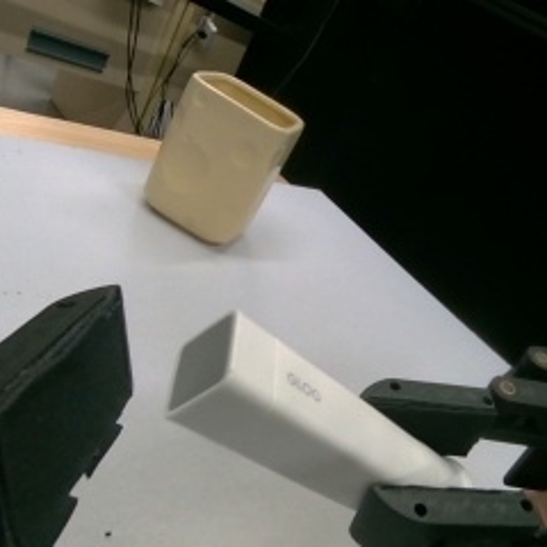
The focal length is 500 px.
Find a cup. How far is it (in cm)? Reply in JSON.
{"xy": [233, 131], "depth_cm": 34.7}
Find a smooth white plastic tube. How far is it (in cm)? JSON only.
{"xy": [254, 397], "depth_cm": 9.3}
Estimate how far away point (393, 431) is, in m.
0.12
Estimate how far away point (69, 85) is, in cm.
183.0
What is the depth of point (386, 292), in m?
0.51
